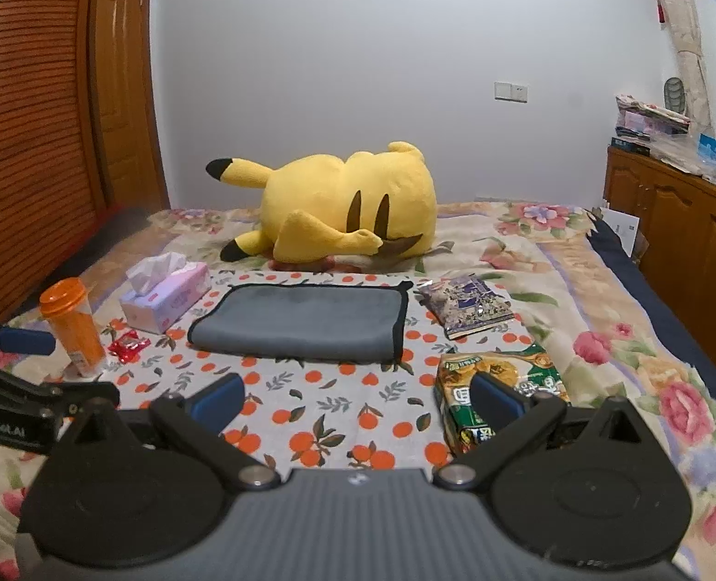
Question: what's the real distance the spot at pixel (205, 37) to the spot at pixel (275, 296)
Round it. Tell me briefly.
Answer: The distance is about 179cm.

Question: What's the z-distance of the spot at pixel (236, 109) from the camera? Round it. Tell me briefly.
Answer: 159cm from the camera.

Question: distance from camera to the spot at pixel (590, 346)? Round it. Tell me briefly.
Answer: I'd estimate 44cm.

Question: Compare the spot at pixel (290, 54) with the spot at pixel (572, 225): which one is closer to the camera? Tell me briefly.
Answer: The spot at pixel (572, 225) is closest.

